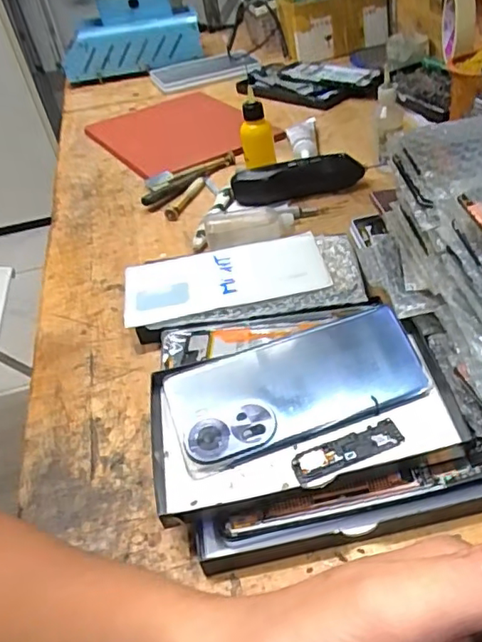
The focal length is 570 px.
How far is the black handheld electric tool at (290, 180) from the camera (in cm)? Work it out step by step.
Opposite edges: (232, 193), (366, 168)
Physical size across the view ≈ 14.8 cm
Size in pixels = √((366 − 232)² + (193 − 168)²) = 136 px
Distance = focal length × physical size / size in pixels = 570 × 14.8 / 136 = 62.0 cm
